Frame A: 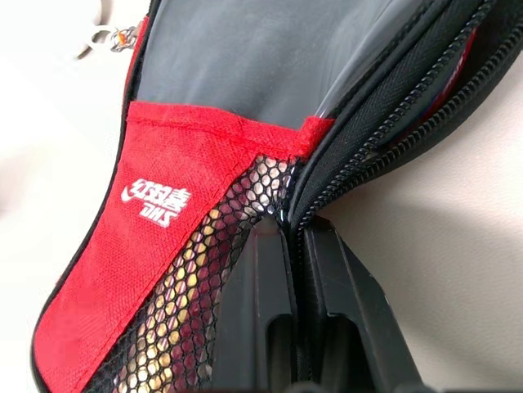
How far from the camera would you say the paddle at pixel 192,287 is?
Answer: about 9.5 cm
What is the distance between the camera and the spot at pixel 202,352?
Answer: about 8.6 cm
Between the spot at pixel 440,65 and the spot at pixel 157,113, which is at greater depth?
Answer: the spot at pixel 157,113
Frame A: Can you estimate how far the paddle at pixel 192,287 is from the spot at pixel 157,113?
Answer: about 8.2 cm
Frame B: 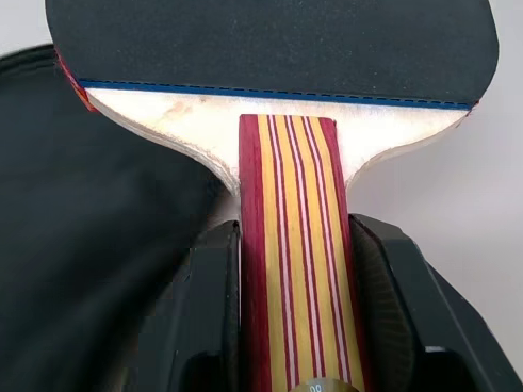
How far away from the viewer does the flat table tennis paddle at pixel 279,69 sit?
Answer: about 12.6 cm
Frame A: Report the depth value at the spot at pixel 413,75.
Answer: about 7.4 cm
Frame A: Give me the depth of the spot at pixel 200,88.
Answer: about 13.7 cm
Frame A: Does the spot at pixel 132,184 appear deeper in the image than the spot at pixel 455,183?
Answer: yes
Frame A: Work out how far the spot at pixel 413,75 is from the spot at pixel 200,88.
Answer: about 8.9 cm
